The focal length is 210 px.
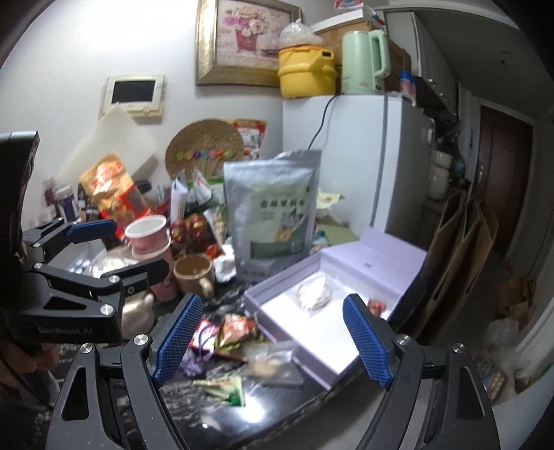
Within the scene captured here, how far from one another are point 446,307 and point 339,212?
1.901 feet

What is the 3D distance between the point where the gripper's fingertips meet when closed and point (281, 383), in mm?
240

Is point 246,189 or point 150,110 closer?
point 246,189

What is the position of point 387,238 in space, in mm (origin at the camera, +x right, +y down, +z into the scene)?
(340, 6, 566)

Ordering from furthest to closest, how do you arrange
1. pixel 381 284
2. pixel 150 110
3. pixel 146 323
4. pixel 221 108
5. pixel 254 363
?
pixel 221 108
pixel 150 110
pixel 381 284
pixel 146 323
pixel 254 363

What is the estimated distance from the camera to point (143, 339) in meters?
0.071

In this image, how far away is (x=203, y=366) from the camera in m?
0.293

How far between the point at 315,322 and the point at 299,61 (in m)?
0.789

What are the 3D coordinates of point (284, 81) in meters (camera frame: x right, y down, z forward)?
(0.045, -0.573, 0.638)

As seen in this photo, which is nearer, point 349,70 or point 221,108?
point 349,70

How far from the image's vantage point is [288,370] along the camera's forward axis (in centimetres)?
26.1

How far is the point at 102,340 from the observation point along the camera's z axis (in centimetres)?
7.0

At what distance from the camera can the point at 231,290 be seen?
1.518ft

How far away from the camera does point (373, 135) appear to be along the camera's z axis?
0.508m

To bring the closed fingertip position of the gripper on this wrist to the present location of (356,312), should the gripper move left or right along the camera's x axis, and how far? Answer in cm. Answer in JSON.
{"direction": "right", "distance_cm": 4.1}

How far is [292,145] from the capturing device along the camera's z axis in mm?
787

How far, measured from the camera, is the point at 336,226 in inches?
25.53

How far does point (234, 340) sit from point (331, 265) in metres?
0.290

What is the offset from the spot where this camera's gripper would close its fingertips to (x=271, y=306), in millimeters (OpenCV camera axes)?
(-4, 105, 284)

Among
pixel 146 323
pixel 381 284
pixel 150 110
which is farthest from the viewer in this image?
pixel 150 110

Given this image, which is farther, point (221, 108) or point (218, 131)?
point (221, 108)

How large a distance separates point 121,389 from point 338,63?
1133 mm

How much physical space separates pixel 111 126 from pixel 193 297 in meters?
0.706

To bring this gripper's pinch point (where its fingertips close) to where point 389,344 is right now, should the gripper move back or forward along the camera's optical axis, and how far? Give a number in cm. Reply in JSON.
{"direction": "back", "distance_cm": 5.9}

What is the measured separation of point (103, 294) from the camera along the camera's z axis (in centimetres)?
8.6

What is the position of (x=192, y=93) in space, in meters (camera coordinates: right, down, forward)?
(-0.291, -0.520, 0.608)

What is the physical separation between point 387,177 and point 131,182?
27.36 inches
